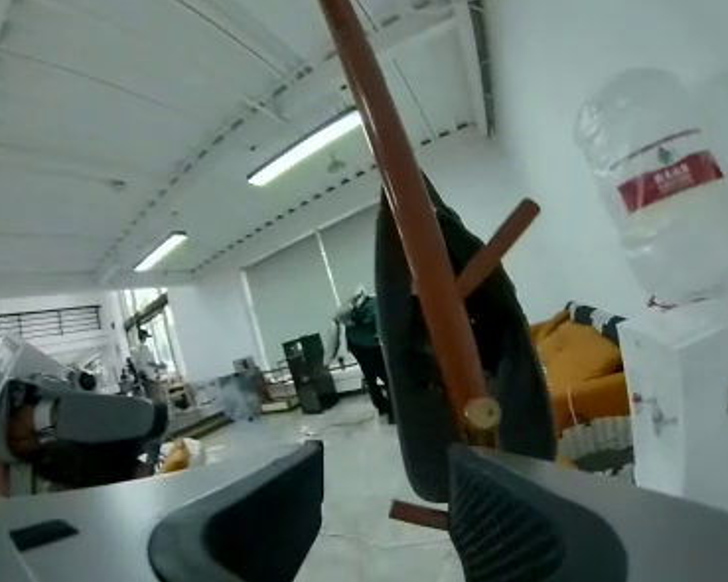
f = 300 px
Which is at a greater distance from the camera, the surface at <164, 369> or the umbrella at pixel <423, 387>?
The farther one is the surface at <164, 369>.
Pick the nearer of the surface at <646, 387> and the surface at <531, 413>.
The surface at <531, 413>.
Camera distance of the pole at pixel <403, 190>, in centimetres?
Around 22.5 cm.
